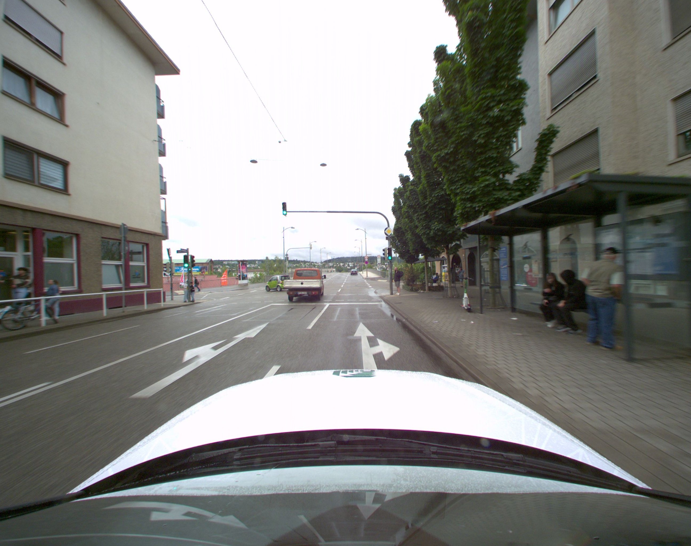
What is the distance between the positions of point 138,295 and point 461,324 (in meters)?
17.6

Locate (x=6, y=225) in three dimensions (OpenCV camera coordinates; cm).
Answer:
(-1335, -174, 1003)

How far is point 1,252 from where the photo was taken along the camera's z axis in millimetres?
9930

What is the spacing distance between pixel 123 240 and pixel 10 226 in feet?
14.6

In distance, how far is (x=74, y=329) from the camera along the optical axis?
869 cm

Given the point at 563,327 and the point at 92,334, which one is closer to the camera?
the point at 563,327

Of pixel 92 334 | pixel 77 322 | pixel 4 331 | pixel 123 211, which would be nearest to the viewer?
pixel 92 334

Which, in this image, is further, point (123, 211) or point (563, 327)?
point (123, 211)

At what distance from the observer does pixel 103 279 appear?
13.4 metres

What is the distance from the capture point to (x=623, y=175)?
400cm

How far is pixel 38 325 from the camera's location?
907 cm

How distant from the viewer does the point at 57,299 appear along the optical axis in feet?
34.2

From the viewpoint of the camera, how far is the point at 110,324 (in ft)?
31.5

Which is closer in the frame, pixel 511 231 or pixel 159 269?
pixel 511 231

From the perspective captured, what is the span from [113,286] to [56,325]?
5.51 meters

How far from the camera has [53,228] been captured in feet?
36.3

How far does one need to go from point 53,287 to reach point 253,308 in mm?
7675

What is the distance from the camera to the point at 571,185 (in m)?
4.07

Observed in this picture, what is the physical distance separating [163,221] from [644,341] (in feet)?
79.0

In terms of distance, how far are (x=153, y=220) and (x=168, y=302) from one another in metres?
5.45

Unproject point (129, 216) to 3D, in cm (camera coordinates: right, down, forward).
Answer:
(-1273, -311, 1492)

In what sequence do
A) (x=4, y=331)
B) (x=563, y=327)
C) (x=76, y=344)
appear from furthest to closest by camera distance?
(x=4, y=331) → (x=76, y=344) → (x=563, y=327)

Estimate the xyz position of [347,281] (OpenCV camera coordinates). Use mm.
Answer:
(-398, 1467, 38331)
